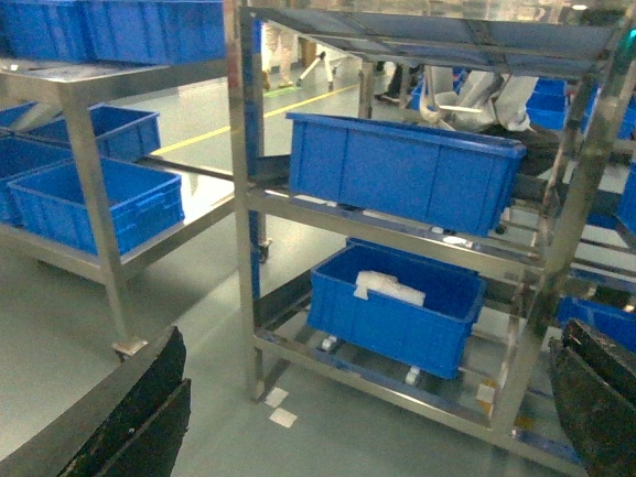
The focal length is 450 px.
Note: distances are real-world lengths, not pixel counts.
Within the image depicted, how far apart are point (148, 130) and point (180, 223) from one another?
0.821 m

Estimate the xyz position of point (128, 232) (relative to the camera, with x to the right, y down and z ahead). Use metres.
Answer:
(-0.564, -0.016, 1.345)

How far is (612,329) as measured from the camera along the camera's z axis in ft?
3.602

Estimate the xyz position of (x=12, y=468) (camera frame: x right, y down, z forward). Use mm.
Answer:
(-46, 35, 69)

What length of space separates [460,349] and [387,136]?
56.1 centimetres

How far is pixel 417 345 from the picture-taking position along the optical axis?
1.116m

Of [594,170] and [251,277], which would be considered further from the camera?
[251,277]

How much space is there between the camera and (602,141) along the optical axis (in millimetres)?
665

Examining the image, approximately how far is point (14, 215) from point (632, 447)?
5.812 ft

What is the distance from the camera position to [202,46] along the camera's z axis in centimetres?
136.5

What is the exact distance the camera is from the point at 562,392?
9.7cm

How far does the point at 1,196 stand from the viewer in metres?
1.452

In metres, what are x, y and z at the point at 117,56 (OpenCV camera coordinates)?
(-0.605, -0.550, 1.365)

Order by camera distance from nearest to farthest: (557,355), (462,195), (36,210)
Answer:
(557,355)
(462,195)
(36,210)

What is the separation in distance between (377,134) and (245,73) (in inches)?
11.65

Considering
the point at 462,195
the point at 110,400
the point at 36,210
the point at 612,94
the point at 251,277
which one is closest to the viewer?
the point at 110,400

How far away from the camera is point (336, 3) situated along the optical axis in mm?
753

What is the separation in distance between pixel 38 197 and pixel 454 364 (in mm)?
1289

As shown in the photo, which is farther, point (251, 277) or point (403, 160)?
point (251, 277)

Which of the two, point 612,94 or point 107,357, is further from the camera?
point 107,357

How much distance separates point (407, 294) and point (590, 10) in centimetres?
70.8

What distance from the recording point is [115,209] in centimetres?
127.6

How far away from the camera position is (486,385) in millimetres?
1400
